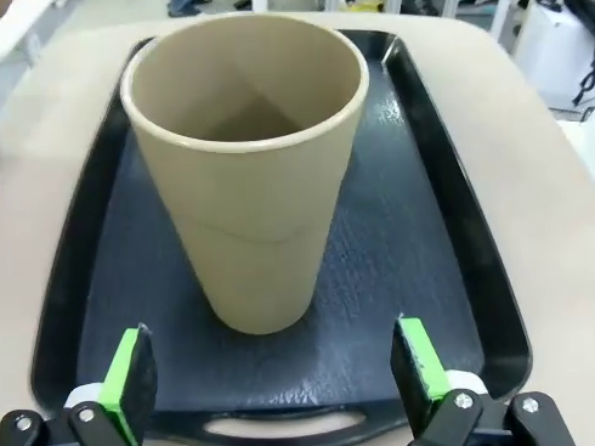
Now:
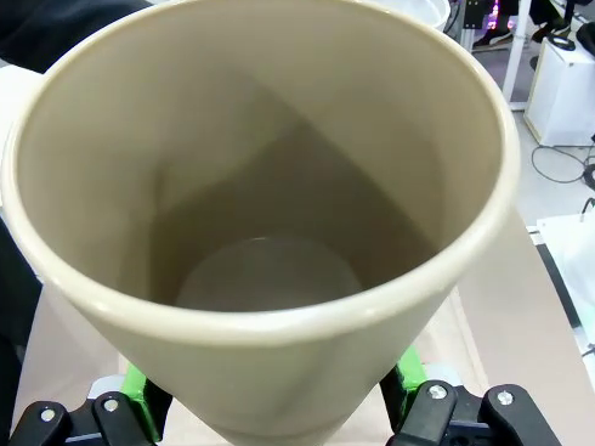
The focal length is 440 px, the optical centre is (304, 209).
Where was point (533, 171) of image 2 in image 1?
hidden
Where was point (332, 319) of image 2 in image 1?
moved
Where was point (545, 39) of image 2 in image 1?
[532, 1]
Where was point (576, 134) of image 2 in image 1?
[557, 96]
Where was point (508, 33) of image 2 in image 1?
out of view
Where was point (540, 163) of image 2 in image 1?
hidden
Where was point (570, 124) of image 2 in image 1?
[551, 85]
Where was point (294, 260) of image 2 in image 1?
out of view
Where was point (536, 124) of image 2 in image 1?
hidden
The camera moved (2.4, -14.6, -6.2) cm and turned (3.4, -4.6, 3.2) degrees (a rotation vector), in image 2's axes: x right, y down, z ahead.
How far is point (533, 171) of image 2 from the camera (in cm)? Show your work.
Same point in image 1: hidden, so can't triangulate
Depth ≈ 185.3 cm
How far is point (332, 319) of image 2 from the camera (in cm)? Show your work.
Same point in image 1: it moved, so can't triangulate
Depth ≈ 5.3 cm
